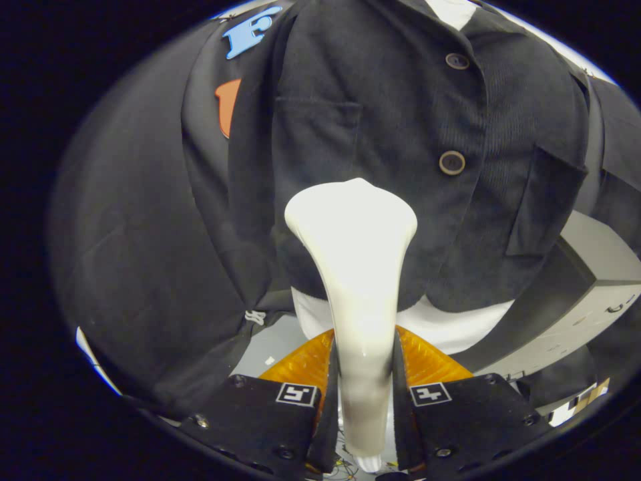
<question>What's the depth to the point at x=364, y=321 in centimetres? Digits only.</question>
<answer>11.2</answer>
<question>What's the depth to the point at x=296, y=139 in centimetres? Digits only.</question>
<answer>17.0</answer>
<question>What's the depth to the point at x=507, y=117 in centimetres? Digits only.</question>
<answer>9.9</answer>
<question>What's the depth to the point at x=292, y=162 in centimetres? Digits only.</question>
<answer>18.5</answer>
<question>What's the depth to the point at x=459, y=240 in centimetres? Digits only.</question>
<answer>17.3</answer>
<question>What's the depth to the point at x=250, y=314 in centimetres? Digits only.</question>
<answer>121.2</answer>
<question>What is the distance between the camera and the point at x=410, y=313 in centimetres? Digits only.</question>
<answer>23.2</answer>
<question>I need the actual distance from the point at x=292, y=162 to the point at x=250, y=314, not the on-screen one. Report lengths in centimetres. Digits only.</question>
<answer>125.8</answer>
